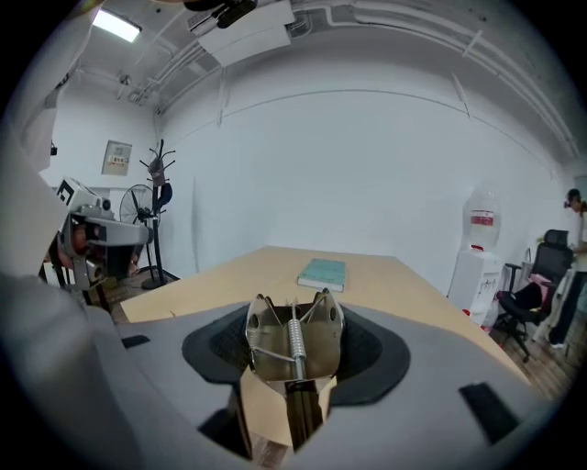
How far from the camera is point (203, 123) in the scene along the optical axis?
1287 mm

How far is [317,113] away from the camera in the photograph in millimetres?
930

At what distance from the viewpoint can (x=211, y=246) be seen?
1394 millimetres

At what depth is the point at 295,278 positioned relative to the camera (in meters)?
0.562

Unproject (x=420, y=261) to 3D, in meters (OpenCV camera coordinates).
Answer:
(0.961, 0.205, 0.843)

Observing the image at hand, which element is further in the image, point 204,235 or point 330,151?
point 204,235

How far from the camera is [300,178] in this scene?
1.040 m

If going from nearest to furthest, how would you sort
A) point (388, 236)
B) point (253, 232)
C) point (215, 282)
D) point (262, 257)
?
point (215, 282) < point (262, 257) < point (388, 236) < point (253, 232)

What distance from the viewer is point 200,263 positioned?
4.890 feet

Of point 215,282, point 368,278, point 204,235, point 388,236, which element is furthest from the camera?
point 204,235

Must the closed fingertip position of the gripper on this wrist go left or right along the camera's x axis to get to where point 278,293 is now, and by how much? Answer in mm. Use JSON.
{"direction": "left", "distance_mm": 51}

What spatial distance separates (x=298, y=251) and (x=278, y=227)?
28.4 cm

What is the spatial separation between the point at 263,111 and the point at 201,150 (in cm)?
88.5

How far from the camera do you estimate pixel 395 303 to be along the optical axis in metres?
0.361

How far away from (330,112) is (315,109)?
0.137 meters

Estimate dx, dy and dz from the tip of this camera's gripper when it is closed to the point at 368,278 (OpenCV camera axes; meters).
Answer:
(0.328, 0.142, 0.450)

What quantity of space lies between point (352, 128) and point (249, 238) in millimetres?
1279

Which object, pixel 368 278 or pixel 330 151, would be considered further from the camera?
pixel 330 151

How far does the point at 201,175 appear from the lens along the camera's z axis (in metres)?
1.346

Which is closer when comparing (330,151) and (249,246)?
(330,151)

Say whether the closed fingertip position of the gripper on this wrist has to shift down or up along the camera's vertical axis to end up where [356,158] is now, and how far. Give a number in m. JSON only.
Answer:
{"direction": "up", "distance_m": 0.620}

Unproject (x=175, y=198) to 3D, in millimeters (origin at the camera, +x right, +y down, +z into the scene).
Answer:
(-1664, -497, 1531)

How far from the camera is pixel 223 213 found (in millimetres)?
1295

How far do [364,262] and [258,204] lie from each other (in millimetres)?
945

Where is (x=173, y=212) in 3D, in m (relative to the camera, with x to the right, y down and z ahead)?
(-1.719, -0.312, 1.567)

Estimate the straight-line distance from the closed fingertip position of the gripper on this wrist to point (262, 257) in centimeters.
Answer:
75.9

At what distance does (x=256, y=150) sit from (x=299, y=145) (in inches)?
15.97
